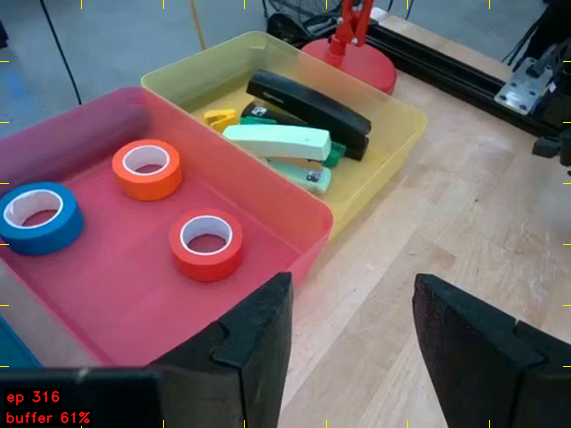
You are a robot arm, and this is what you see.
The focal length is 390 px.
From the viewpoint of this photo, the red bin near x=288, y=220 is 13.7 inches away.
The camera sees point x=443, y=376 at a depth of 3.3 inches.
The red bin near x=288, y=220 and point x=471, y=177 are 9.9 inches apart.
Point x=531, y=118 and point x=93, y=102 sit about 21.7 inches from each other.
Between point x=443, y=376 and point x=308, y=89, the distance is 15.7 inches.
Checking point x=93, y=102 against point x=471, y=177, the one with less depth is point x=93, y=102.
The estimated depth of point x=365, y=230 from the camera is 15.2 inches.
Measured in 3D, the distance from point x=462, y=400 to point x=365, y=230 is 12.4 inches.
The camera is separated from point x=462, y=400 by 3.0 inches.
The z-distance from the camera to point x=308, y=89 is 17.3 inches.
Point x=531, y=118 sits 20.5 inches from the camera.
